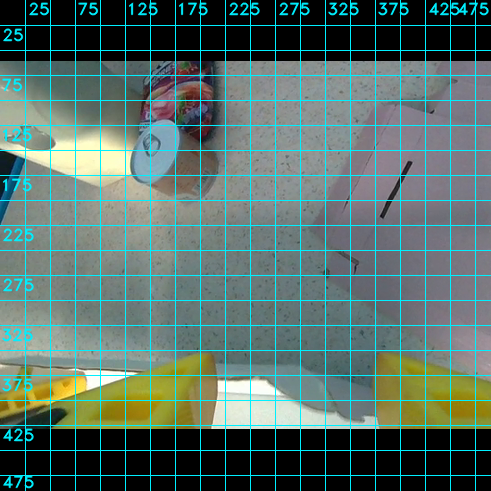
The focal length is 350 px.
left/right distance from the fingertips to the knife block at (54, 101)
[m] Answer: 0.254 left
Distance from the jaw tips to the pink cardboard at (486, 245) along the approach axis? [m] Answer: 0.147
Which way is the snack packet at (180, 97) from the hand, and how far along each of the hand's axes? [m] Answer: 0.136 left, then 0.039 up, then 0.390 forward
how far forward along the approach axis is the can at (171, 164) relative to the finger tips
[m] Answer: 0.287
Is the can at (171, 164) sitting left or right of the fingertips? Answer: left
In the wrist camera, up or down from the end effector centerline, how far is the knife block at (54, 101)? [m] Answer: 0.040 up
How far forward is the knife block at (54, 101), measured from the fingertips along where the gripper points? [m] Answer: 0.331
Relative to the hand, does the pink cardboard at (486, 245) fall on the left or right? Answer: right
